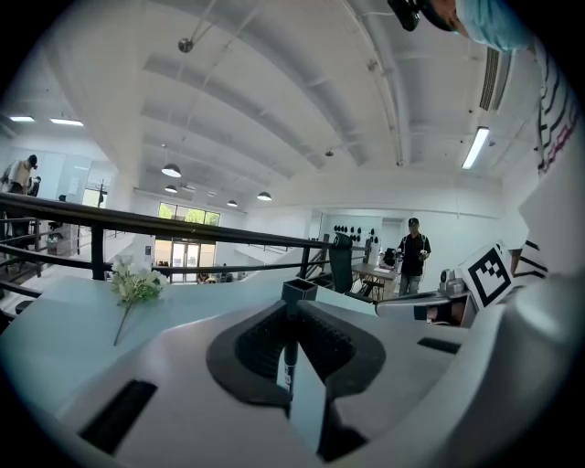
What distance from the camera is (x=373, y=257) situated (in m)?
5.038

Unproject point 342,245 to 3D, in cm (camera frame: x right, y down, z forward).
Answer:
(54.4, 12.3, 142.5)

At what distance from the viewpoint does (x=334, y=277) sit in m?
1.270

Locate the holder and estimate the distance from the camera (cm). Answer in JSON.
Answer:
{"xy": [299, 290], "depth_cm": 40.9}

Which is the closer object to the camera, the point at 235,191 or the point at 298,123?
the point at 298,123

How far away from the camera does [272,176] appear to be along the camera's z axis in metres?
5.977

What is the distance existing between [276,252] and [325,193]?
335.4 centimetres

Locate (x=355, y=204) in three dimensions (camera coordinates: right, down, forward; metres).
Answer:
(2.033, -0.951, 4.138)

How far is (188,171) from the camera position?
16.363 feet

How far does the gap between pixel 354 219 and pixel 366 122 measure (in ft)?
13.283

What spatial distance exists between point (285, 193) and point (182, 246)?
617.5cm

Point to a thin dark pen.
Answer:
(289,352)

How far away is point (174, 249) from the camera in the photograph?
19.819 ft

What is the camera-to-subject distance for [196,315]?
0.333m

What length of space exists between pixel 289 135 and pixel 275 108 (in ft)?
3.371

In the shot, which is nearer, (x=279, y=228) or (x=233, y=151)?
(x=233, y=151)

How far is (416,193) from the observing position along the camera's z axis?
2.966 m

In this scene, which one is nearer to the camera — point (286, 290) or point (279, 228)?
point (286, 290)

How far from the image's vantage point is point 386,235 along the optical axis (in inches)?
199.80
